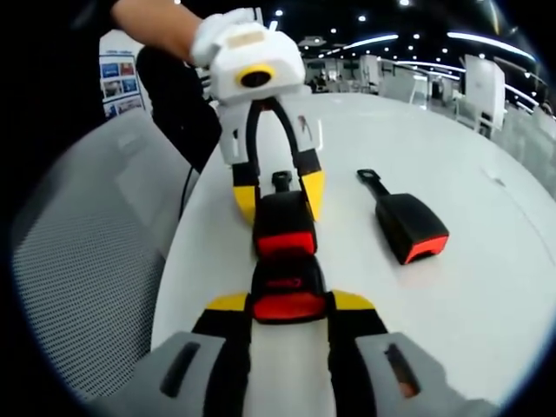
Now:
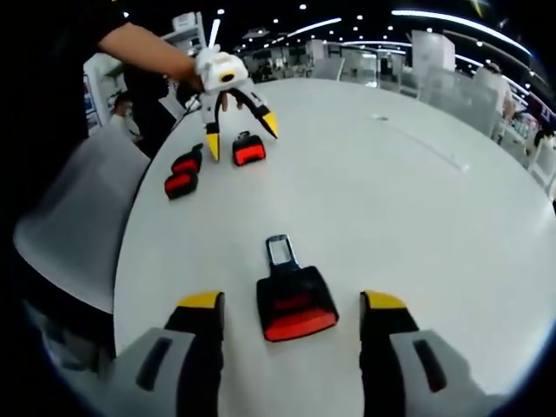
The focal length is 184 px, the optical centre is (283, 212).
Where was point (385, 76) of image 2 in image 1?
[436, 100]
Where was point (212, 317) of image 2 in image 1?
on the gripper
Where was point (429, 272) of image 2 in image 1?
out of view
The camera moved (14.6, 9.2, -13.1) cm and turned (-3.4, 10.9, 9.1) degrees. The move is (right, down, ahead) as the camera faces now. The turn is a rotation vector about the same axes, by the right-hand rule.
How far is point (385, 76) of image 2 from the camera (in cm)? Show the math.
Match in image 1: (436, 100)
Lens distortion: too large to triangulate
Estimated depth ≈ 341.1 cm
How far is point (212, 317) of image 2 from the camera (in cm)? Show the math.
Match in image 1: it moves with the camera, so can't triangulate
Estimated depth ≈ 7.8 cm
